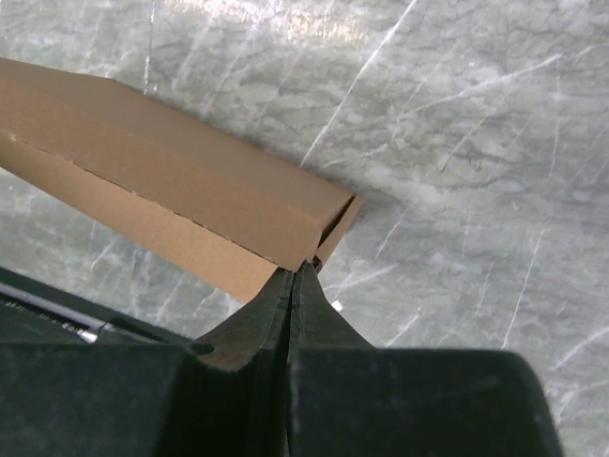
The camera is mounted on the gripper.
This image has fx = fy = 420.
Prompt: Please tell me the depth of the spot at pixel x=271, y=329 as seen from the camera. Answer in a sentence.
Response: The spot at pixel x=271, y=329 has a depth from the camera of 3.4 inches.

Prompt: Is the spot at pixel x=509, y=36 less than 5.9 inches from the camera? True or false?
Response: false

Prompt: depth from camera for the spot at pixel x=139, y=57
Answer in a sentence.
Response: Looking through the camera, the spot at pixel x=139, y=57 is about 11.6 inches away.

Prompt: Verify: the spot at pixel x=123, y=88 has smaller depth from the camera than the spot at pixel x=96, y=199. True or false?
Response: false

